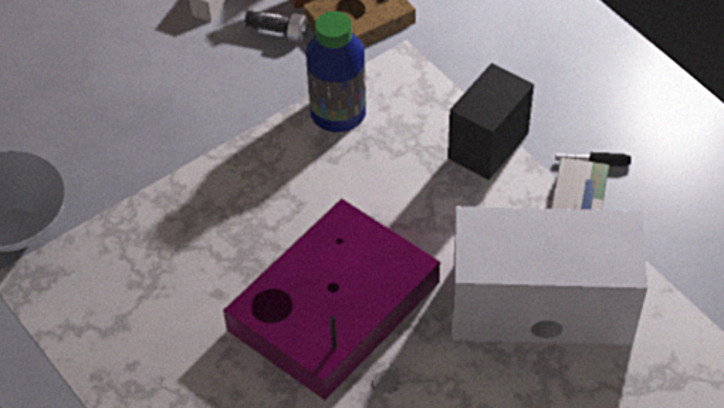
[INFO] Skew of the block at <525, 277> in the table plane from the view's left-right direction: 3 degrees
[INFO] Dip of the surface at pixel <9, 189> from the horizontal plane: 49 degrees
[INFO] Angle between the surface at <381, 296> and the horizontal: 0 degrees
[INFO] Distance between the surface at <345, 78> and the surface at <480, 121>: 4.8 inches
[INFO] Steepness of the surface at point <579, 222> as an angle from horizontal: 0 degrees
